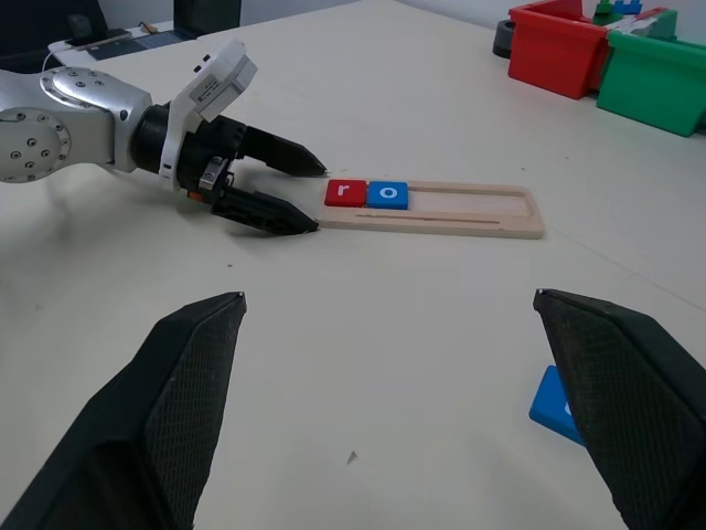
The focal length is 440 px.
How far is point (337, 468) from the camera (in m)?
0.199
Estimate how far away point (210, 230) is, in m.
0.324
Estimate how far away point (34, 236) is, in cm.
32.0
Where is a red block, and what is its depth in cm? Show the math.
Pixel: (349, 193)
Opposite edges: (327, 192), (367, 194)
Span in the image = sqrt((367 - 327)**2 + (194 - 192)**2) = 40 px
True span ~ 3.2 cm
Depth = focal length * true span / span in the image = 440 * 3.2 / 40 = 35.2 cm
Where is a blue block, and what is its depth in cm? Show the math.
Pixel: (388, 195)
Opposite edges: (367, 195), (408, 195)
Span in the image = 408 - 367 = 41 px
True span ~ 3.3 cm
Depth = focal length * true span / span in the image = 440 * 3.3 / 41 = 35.4 cm
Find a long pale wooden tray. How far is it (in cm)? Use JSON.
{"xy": [487, 225], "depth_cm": 32.3}
